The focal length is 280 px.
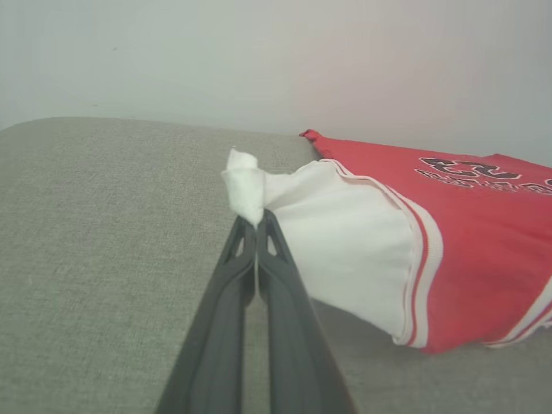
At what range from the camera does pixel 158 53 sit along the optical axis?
47.2cm

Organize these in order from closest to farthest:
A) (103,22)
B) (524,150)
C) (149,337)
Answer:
(149,337)
(103,22)
(524,150)

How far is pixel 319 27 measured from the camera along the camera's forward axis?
446 mm

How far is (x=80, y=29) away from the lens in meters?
0.444

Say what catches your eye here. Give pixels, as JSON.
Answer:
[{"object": "garment", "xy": [478, 252]}]

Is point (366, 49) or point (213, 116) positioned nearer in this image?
point (366, 49)

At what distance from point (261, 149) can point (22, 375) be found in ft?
0.953

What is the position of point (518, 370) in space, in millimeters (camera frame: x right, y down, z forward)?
(155, 104, 176)

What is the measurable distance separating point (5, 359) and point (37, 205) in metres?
0.133

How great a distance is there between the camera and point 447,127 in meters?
0.563

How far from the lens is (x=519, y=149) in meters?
0.597

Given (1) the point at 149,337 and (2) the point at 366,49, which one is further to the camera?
(2) the point at 366,49

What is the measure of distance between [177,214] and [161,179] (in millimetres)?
57

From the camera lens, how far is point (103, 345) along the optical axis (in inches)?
6.19

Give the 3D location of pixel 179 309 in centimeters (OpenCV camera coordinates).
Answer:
(-6.1, 6.5, 17.8)

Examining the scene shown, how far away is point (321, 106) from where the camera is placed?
1.747ft

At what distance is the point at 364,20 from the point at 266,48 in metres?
0.164

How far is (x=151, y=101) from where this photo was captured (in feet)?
1.727
